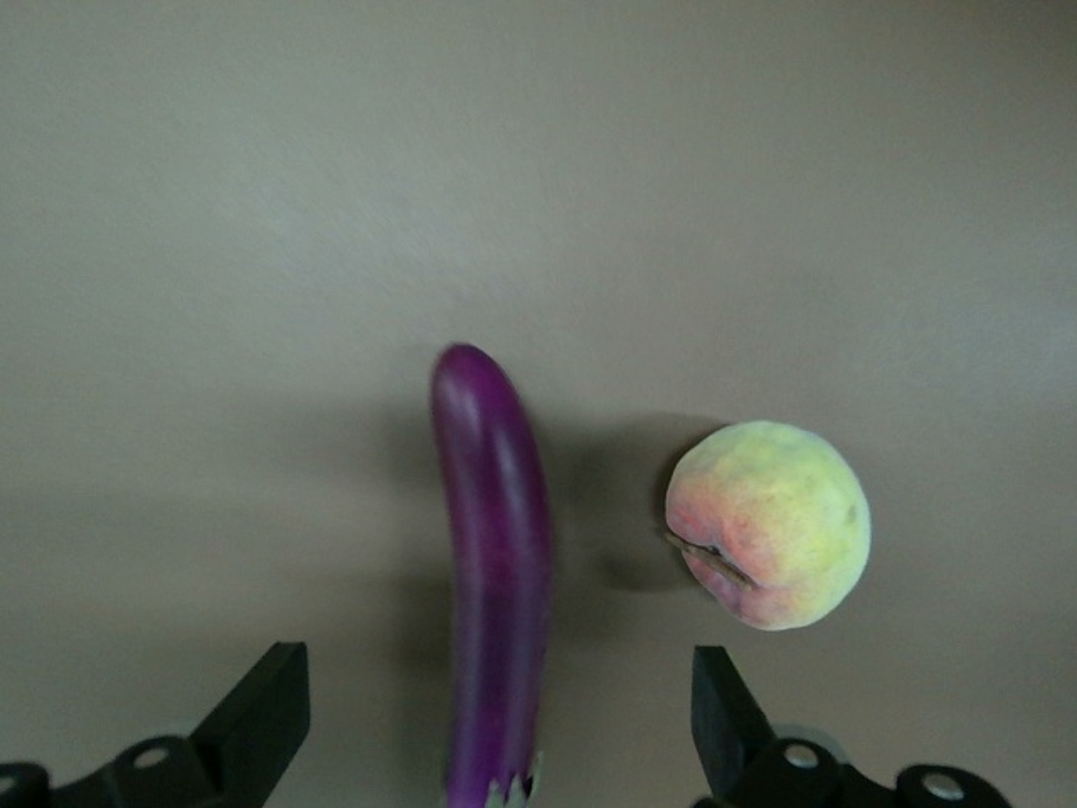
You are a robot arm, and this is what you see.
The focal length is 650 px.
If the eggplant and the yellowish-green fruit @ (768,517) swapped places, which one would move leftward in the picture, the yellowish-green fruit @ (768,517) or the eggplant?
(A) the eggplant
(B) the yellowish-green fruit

(B)

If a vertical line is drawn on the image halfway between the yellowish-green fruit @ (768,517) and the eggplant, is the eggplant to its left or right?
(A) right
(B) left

(B)

